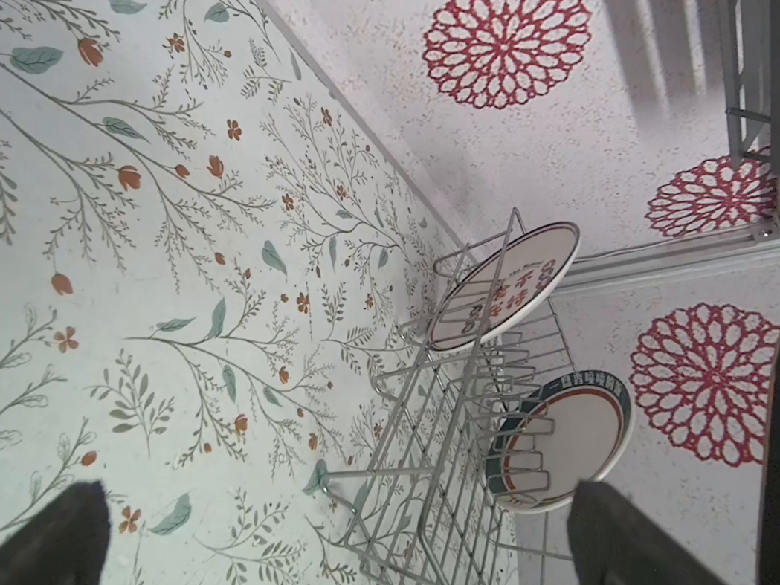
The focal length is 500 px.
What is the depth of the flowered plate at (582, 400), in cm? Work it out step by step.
Physical size ≈ 20.0 cm
Edge pixels: (490, 491), (628, 391)
Size in the image = √((628 − 490)² + (491 − 391)²) = 170 px
Depth = focal length × physical size ÷ size in the image = 500 × 20.0 ÷ 170 = 58.8 cm
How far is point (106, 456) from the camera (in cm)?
25.6
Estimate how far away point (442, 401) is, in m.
0.581
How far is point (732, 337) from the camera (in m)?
0.701
